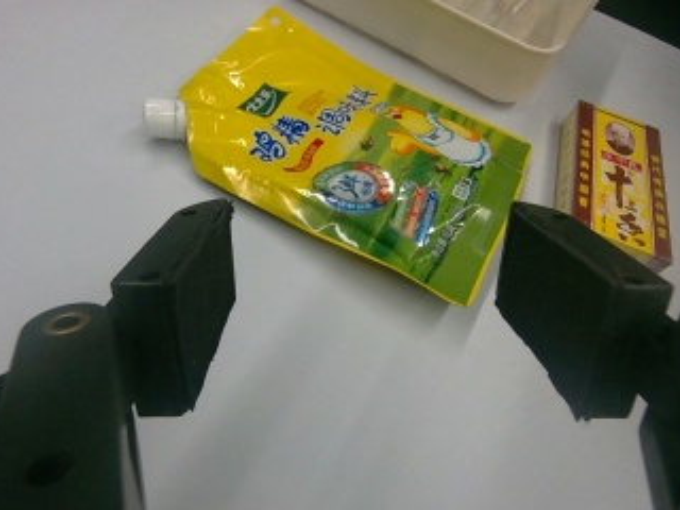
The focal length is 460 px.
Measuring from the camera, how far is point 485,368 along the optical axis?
218 mm

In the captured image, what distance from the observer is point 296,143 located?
263 mm

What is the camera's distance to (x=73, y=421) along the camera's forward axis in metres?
0.054

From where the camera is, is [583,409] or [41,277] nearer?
[583,409]

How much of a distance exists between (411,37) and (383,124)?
3.80 inches

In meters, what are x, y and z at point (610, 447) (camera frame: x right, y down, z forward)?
(0.123, 0.088, 0.209)

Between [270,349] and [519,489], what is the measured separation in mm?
119

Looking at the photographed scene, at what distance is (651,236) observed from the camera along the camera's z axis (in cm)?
25.7

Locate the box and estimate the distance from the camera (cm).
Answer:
(619,181), 27.8 cm

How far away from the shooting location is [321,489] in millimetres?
176

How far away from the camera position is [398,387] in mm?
205

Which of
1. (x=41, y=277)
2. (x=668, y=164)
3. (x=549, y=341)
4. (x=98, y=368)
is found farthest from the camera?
(x=668, y=164)

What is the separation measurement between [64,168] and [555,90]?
1.142ft

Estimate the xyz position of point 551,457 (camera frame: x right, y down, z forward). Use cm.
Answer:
(9.2, 8.9, 20.1)

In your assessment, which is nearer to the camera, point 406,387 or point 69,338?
point 69,338

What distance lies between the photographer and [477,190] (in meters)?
0.245

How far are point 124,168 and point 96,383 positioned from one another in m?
0.208

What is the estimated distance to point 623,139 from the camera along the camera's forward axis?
0.303 metres
